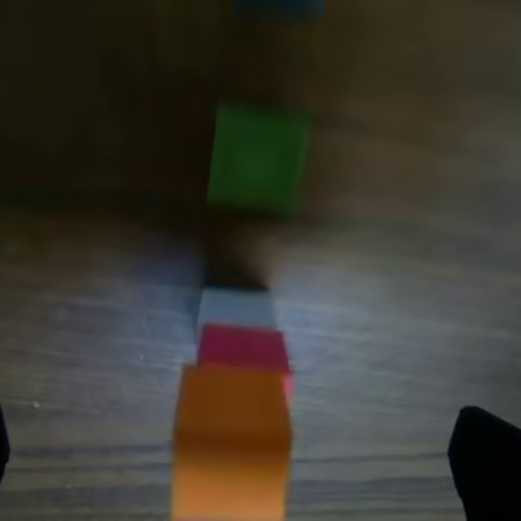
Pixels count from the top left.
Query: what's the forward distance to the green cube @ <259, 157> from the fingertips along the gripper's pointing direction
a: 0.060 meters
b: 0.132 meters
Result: a
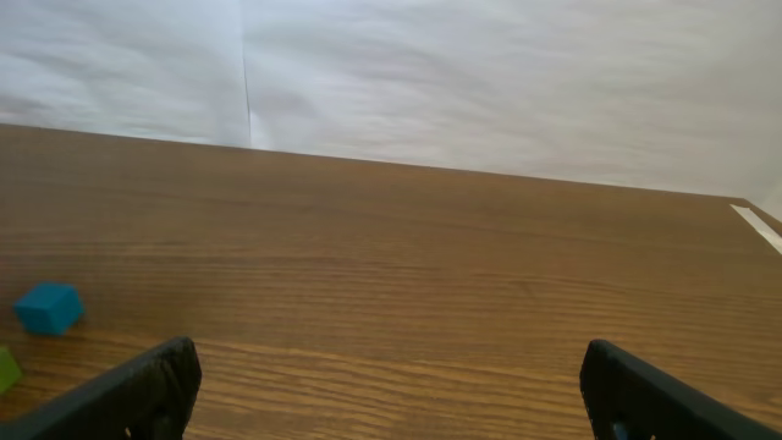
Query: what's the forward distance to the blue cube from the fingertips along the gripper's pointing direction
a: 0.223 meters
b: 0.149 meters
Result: b
